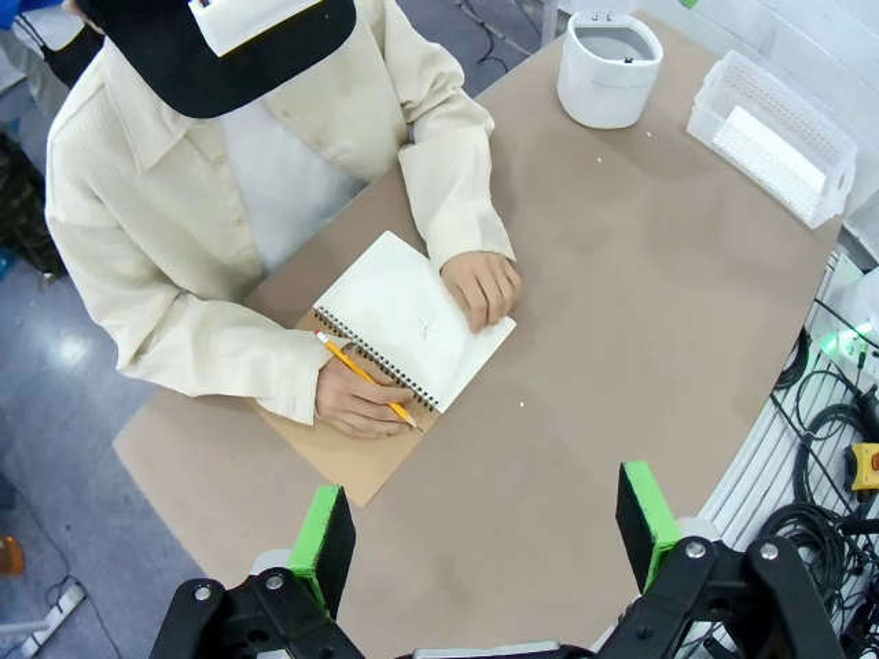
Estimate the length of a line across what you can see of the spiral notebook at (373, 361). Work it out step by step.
Real size ≈ 20.4 cm
Edge pixels: (312, 309), (439, 416)
Size in the image = sqrt((439 - 312)^2 + (416 - 309)^2) = 166 px
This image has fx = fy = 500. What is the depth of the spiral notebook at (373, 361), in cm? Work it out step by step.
Depth = focal length * real size / size in the image = 500 * 20.4 / 166 = 61.4 cm
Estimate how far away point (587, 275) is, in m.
0.604
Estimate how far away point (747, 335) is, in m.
0.570
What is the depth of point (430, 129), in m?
0.618
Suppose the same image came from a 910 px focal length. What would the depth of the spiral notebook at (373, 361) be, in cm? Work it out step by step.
Depth = focal length * real size / size in the image = 910 * 20.4 / 166 = 111.8 cm
